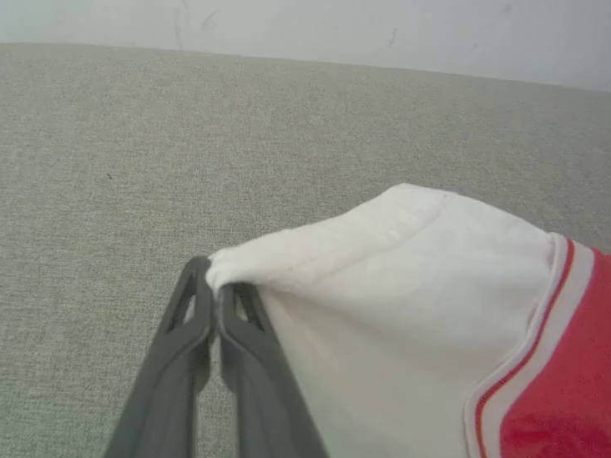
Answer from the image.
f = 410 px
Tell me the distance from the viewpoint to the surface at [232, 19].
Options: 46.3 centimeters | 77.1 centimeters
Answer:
46.3 centimeters
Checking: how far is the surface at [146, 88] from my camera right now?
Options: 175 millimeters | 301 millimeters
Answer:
301 millimeters
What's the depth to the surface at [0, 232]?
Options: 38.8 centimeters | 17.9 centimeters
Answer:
17.9 centimeters
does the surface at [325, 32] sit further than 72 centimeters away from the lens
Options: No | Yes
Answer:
No
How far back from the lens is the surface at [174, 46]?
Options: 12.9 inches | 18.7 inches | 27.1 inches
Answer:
18.7 inches
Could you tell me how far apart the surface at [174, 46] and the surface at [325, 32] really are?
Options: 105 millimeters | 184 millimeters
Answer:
184 millimeters
